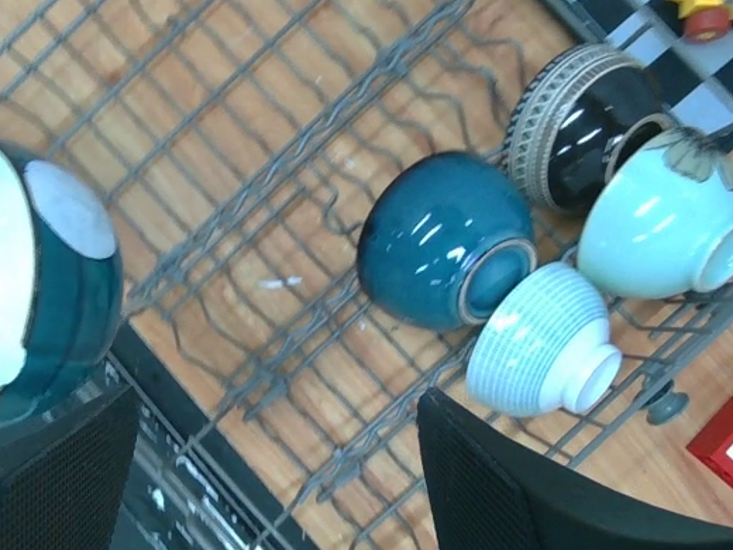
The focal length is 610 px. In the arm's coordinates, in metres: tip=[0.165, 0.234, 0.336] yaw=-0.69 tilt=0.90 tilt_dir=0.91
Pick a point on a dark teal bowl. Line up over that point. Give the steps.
Dark teal bowl: at (447, 253)
Spot straight below the gripper: (310, 359)
Gap right in the image ≈ 0.083 m
Gap up in the image ≈ 0.066 m
Image right, in the arm's axes = (cos(yaw), sin(yaw)) = (cos(-0.69), sin(-0.69)) = (0.771, -0.637)
Image up, in the arm's axes = (-sin(yaw), cos(yaw)) = (0.637, 0.771)
Move = gap right · image right + gap up · image up = 0.083 · (0.771, -0.637) + 0.066 · (0.637, 0.771) = (0.106, -0.002) m
Target = tip + move = (0.165, 0.234) + (0.106, -0.002) = (0.271, 0.232) m
Length of the move = √(0.106² + (-0.002)²) = 0.106 m
Lined up before moving (within 0.02 m)? 0.106 ≥ 0.02, so no
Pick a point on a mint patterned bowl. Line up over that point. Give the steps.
Mint patterned bowl: at (543, 368)
Spot straight below the gripper: (310, 359)
Gap right in the image ≈ 0.144 m
Gap up in the image ≈ -0.003 m
Image right, in the arm's axes = (cos(yaw), sin(yaw)) = (cos(-0.69), sin(-0.69)) = (0.771, -0.637)
Image up, in the arm's axes = (-sin(yaw), cos(yaw)) = (0.637, 0.771)
Move = gap right · image right + gap up · image up = 0.144 · (0.771, -0.637) + (-0.003) · (0.637, 0.771) = (0.109, -0.094) m
Target = tip + move = (0.165, 0.234) + (0.109, -0.094) = (0.274, 0.140) m
Length of the move = √(0.109² + (-0.094)²) = 0.144 m
Lined up before moving (within 0.02 m)? 0.144 ≥ 0.02, so no
